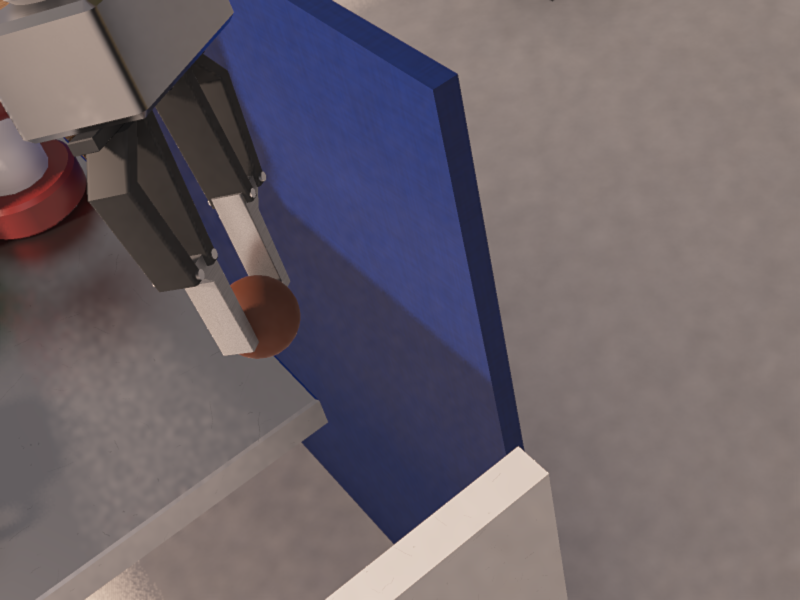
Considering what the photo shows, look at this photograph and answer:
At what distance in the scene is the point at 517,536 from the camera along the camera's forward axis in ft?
1.530

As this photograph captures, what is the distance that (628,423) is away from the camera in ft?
5.539

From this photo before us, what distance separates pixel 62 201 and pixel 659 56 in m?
1.736

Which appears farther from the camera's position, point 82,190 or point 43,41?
point 82,190

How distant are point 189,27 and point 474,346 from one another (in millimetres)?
453

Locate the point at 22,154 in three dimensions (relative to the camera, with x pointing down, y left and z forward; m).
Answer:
(-0.124, 0.322, 0.880)

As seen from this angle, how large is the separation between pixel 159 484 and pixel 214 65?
340mm

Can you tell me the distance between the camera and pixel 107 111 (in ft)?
1.237

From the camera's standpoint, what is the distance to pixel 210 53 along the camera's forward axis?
0.938 metres

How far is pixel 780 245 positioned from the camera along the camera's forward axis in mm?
1883

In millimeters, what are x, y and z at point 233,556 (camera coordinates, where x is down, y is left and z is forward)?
(413, 268, 1660)

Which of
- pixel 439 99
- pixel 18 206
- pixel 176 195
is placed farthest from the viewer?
pixel 18 206

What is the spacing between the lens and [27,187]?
2.942ft

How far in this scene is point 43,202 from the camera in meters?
0.888

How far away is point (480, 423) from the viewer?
914 mm

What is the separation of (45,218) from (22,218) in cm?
1.9

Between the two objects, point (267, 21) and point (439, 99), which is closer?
point (439, 99)
